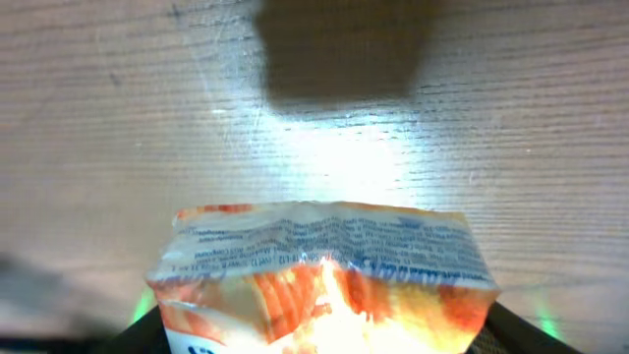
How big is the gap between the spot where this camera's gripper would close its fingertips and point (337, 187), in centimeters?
5.9

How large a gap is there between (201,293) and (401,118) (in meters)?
0.09

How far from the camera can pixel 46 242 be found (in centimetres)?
21.5

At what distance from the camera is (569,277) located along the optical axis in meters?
0.18

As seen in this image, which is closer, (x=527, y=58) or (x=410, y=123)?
(x=527, y=58)

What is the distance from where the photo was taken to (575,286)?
0.19 metres

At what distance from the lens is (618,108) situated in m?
0.10

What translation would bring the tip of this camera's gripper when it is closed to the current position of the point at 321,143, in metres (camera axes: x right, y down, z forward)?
(0.004, -0.048, 0.031)

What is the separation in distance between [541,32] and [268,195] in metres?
0.12

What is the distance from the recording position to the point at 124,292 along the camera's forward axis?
0.888 feet

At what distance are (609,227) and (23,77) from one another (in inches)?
9.93

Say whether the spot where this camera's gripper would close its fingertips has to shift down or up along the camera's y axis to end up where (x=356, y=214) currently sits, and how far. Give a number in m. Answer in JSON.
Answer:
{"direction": "up", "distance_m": 0.026}

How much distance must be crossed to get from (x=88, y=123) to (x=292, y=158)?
86 mm

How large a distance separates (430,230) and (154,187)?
0.455ft

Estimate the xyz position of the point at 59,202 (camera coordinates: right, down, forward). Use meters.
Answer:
(-0.142, 0.015, 0.178)

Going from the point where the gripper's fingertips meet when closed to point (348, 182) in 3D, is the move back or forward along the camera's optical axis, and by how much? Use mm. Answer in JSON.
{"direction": "forward", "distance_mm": 46}

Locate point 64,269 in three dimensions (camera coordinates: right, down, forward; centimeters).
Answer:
(-19.5, 7.4, 24.8)

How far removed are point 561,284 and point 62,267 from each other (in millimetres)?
346

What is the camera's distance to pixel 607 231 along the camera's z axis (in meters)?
0.15

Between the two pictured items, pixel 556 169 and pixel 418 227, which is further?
pixel 556 169

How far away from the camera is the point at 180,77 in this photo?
111 mm

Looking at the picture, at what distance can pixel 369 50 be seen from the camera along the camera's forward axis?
0.10 m

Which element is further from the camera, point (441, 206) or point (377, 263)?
point (441, 206)

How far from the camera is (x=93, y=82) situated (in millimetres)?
116

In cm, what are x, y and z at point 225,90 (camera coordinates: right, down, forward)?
(-3.1, -3.0, 11.3)

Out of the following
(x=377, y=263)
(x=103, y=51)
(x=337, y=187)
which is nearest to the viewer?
(x=377, y=263)

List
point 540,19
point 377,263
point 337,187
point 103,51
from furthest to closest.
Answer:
point 337,187 > point 103,51 > point 540,19 > point 377,263
